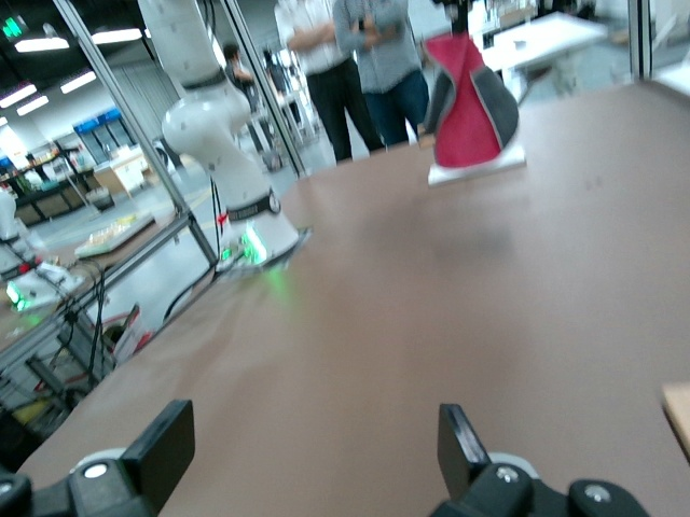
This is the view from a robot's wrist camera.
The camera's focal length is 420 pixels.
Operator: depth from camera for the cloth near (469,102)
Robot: 662 millimetres
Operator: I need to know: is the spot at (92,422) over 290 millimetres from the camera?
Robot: Yes
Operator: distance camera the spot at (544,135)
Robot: 1094 millimetres
